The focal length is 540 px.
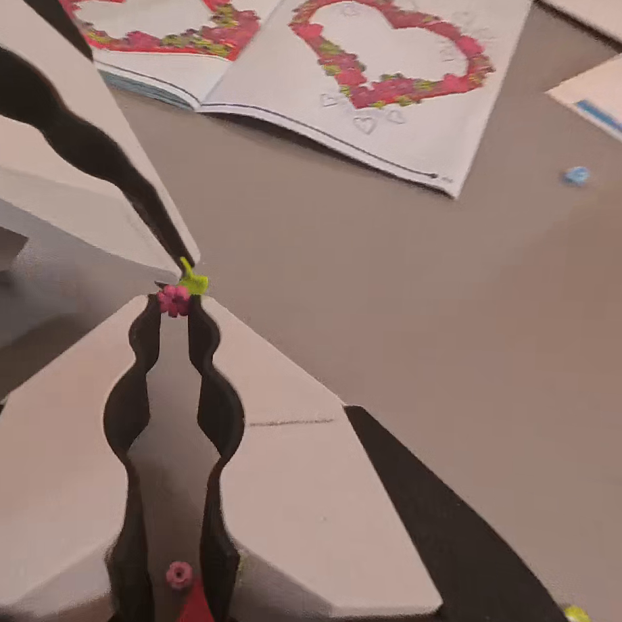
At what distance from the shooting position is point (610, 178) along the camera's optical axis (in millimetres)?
282

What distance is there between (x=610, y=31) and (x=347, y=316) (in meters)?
0.234

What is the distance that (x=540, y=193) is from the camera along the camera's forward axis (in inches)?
10.58

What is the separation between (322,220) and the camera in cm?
23.9

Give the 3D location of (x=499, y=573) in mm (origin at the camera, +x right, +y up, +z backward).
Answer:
(22, -33, -73)

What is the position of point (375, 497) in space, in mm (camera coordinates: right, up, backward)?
(8, -27, -81)

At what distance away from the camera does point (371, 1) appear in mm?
320

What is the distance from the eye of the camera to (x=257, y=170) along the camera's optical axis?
0.815ft

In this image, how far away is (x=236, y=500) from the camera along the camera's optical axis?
0.248 ft

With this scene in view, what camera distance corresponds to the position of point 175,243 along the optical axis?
140 mm

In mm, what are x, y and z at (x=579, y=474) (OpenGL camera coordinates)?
(80, -54, -196)

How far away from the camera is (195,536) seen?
156mm

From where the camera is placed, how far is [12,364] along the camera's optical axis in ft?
0.570
